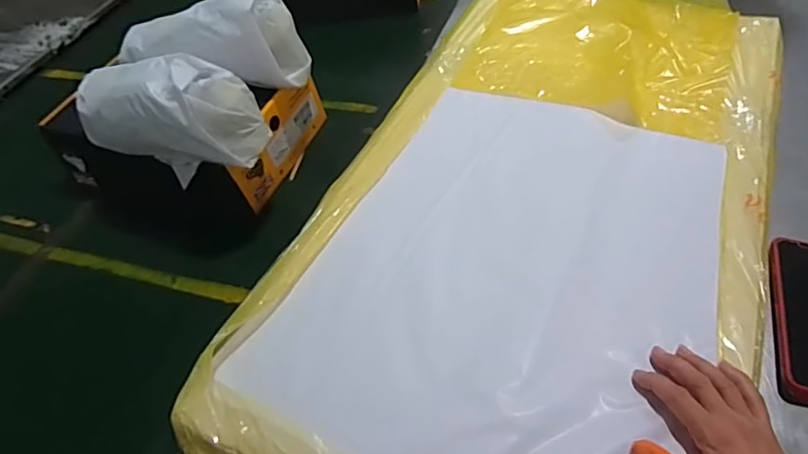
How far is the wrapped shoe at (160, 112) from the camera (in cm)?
62.5
